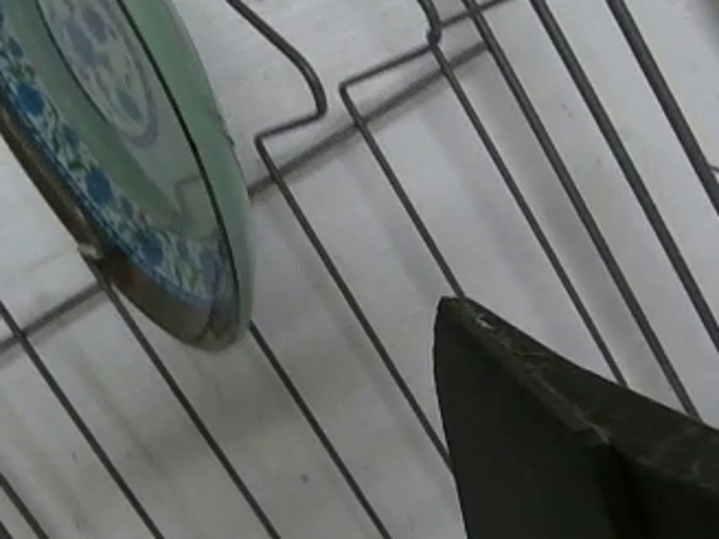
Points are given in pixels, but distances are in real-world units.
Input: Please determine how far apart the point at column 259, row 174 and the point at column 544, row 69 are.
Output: About 4.0 inches.
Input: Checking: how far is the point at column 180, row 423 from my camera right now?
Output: About 11.5 inches.
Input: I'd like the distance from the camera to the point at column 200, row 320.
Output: About 8.4 inches.
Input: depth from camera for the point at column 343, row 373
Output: About 11.8 inches.
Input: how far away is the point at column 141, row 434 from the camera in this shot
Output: About 11.4 inches.
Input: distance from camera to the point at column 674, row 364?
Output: About 12.7 inches.
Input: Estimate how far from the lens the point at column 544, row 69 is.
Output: About 11.6 inches.
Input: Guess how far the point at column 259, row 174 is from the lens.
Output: About 11.1 inches.
